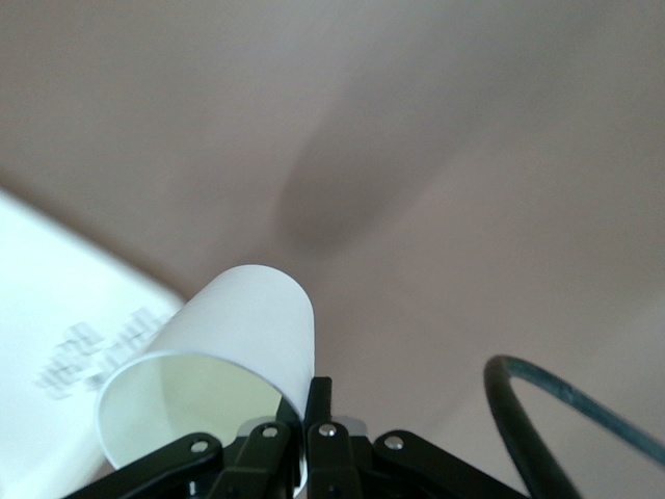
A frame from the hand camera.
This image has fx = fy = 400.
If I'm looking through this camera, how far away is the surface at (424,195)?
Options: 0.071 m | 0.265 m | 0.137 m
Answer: 0.265 m
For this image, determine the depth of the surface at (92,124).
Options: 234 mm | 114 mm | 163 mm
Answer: 234 mm
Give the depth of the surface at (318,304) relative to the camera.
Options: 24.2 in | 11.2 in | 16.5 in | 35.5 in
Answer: 11.2 in
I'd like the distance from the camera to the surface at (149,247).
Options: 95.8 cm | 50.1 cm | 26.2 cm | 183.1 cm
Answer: 26.2 cm
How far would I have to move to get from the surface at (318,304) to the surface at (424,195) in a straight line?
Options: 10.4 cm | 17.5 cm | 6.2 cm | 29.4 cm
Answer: 10.4 cm
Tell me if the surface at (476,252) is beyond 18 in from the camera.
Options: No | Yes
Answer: No
